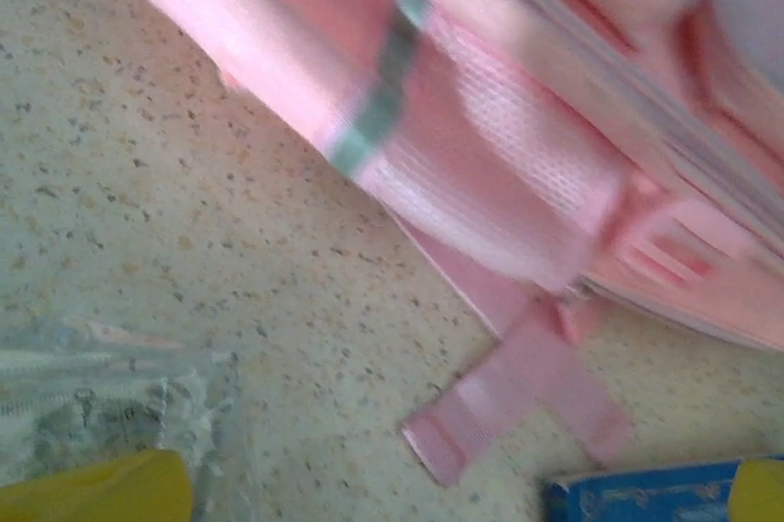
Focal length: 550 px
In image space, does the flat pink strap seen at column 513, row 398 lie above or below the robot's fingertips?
Above.
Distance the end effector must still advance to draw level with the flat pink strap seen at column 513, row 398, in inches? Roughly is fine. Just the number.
4
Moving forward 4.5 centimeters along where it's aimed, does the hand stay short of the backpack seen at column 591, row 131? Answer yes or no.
Yes.
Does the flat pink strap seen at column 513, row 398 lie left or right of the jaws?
right
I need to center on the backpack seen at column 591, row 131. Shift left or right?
right
